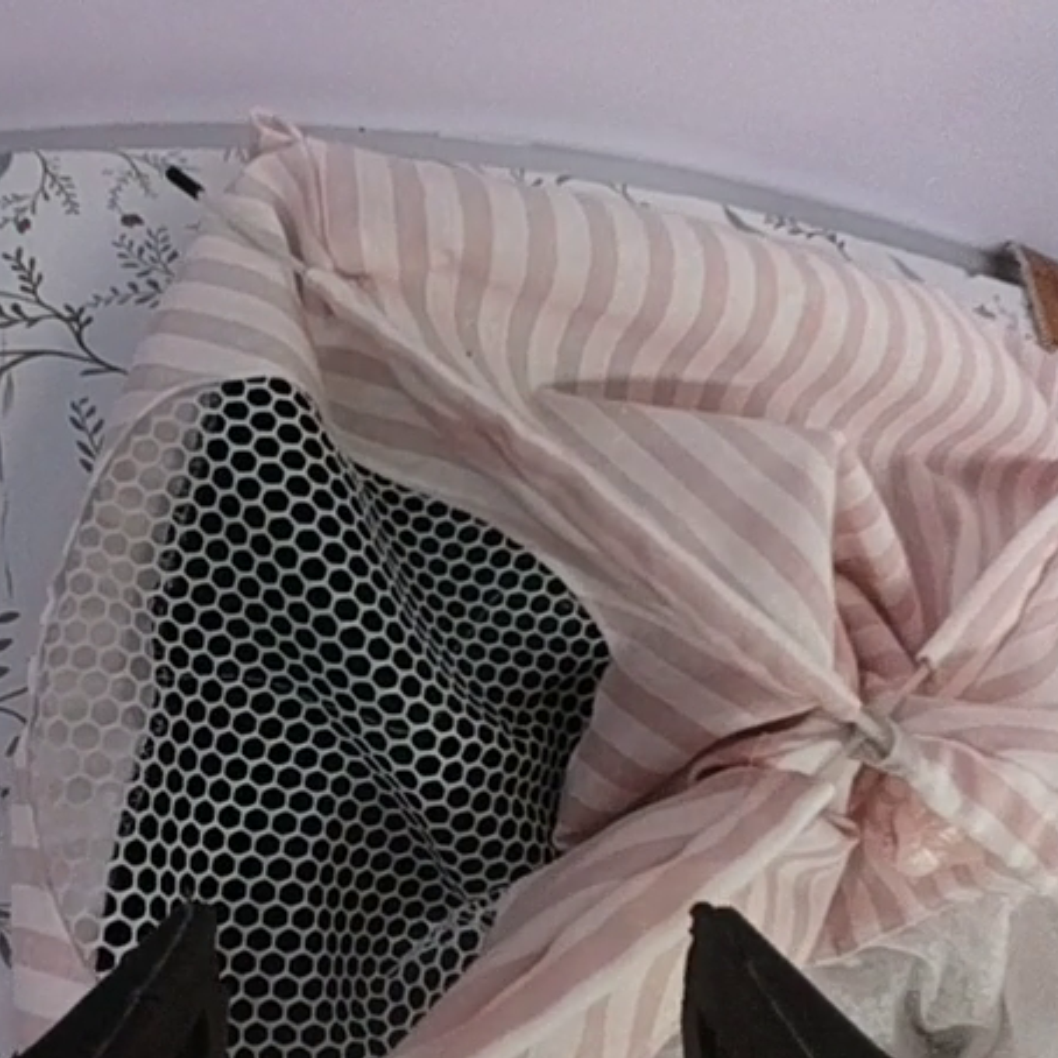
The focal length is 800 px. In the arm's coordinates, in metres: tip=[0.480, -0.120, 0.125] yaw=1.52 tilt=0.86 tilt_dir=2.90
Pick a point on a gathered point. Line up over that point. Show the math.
Gathered point: at (868, 735)
Where the gripper would land: (379, 914)
Offset right in the picture ≈ 0.112 m
Offset up in the picture ≈ 0.036 m
Picture right, in the arm's axes = (cos(yaw), sin(yaw)) = (cos(1.52), sin(1.52)) = (0.051, 0.999)
Picture up, in the arm's axes = (-sin(yaw), cos(yaw)) = (-0.999, 0.051)
Move = offset right × picture right + offset up × picture up = 0.112 × (0.051, 0.999) + 0.036 × (-0.999, 0.051) = (-0.030, 0.114) m
Goal = tip + move = (0.480, -0.120) + (-0.030, 0.114) = (0.450, -0.006) m
Length of the move = √((-0.030)² + 0.114²) = 0.118 m
Lined up before moving (within 0.02 m)? 0.118 ≥ 0.02, so no
